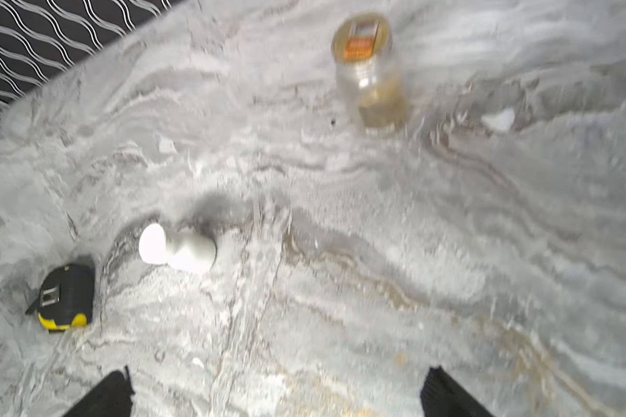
> Hooking the white bottle seen at (186, 251) and towing it rightward across the picture would take it which way, toward the centre or away from the centre?
toward the centre
> To decrease the gap between the lid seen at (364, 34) and the white bottle seen at (186, 251) by moving only the lid, do I sweep it left or right in the image?
left
> Suppose the image is rotated 180 degrees. Which of the white bottle seen at (186, 251) or the lid would end up nearer the bottom edge?
the lid
> If a horizontal line swept down the image from its top edge, which would it touch first, the white bottle seen at (186, 251) or the lid?
the lid
